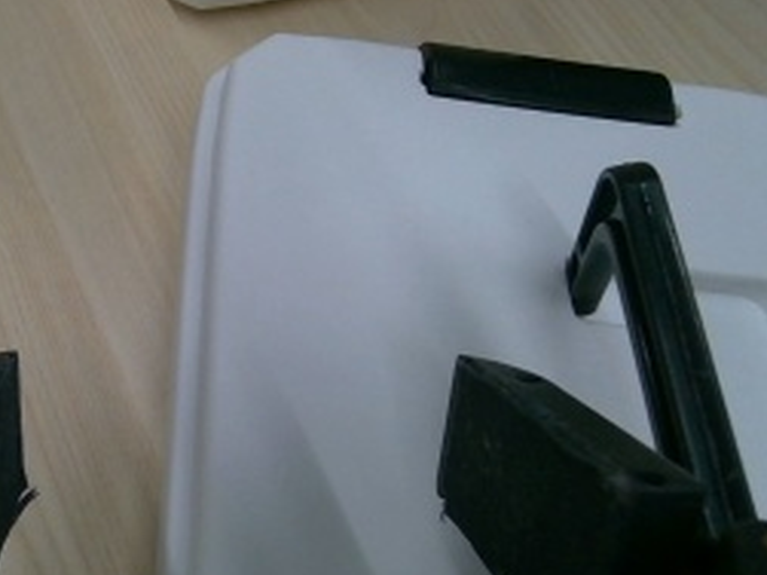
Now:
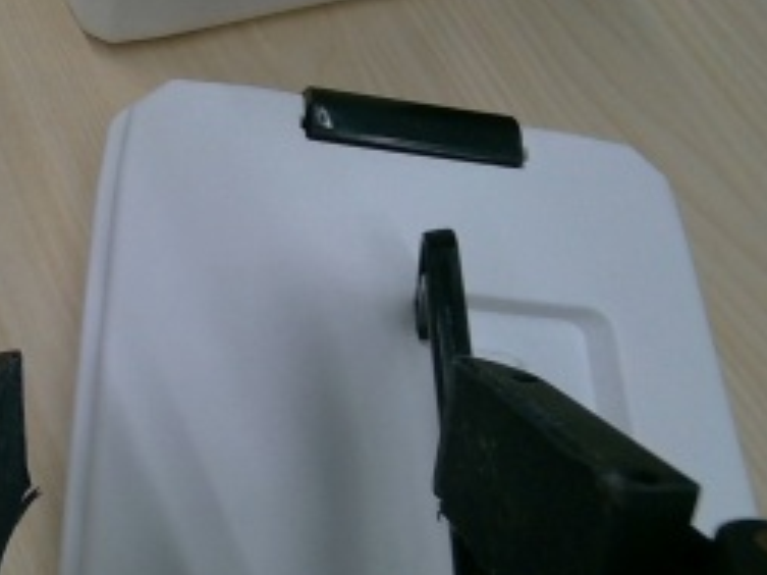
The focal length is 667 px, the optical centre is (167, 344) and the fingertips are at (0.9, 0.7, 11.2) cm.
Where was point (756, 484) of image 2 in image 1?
out of view
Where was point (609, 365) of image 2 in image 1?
out of view
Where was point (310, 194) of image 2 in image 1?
[436, 153]
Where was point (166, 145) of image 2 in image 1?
[272, 100]
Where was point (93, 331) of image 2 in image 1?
[195, 305]
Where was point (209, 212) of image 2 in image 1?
[323, 172]
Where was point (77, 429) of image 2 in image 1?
[179, 416]
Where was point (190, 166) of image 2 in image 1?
[300, 123]
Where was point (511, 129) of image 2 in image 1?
[661, 86]
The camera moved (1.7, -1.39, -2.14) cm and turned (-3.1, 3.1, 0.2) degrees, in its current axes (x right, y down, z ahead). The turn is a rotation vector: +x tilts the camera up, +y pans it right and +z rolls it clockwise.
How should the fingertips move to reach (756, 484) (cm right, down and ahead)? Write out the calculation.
In image 1: out of view, so can't triangulate
Depth ~ 20.7 cm
Right of the camera ~ 18.5 cm
Down from the camera ~ 4.4 cm
From the fingertips = (right, down, depth) - fingertips = (18.5, 4.4, 20.7) - (0.9, 0.7, 11.2) = (17.6, 3.7, 9.5) cm
Would closing now pinch that exact spot? no
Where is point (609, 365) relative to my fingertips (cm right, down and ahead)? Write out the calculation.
In image 1: out of view, so can't triangulate
Depth ~ 18.1 cm
Right of the camera = (x - centre x) * depth / focal length = (609 - 167) * 18.1 / 667 = 12.0 cm
Down from the camera = (y - centre y) * depth / focal length = (365 - 344) * 18.1 / 667 = 0.6 cm
From the fingertips = (right, down, depth) - fingertips = (12.0, 0.6, 18.1) - (0.9, 0.7, 11.2) = (11.1, -0.1, 6.9) cm
Would closing now pinch that exact spot? no
